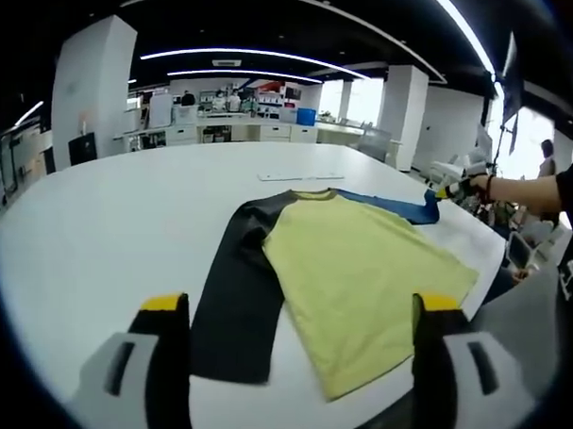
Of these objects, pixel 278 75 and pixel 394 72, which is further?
pixel 278 75

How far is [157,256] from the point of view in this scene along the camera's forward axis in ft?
0.892

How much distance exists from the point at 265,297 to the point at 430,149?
530.0 cm

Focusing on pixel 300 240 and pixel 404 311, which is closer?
pixel 404 311

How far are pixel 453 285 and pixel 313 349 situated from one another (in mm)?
282

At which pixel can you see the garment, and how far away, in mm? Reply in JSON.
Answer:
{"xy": [353, 274], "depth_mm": 279}

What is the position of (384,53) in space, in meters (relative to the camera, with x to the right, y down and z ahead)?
(2.049, -3.515, 2.834)

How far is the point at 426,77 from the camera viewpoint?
2.900 meters

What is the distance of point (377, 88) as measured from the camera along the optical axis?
4.123 m

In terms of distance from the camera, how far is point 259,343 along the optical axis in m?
0.178

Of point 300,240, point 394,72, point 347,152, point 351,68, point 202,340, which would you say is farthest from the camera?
point 351,68

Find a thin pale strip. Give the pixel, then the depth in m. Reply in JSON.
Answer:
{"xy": [301, 176], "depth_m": 0.634}

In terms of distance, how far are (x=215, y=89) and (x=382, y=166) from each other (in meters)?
6.190

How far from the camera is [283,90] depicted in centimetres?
539.6

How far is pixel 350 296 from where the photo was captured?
24.2 centimetres

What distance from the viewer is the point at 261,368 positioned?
152 mm

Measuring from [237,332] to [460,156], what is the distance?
5101mm

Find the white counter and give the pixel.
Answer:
[122,227]

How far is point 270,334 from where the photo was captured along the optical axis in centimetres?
19.0

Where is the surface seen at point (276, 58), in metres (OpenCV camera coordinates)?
(-0.374, -4.389, 4.357)
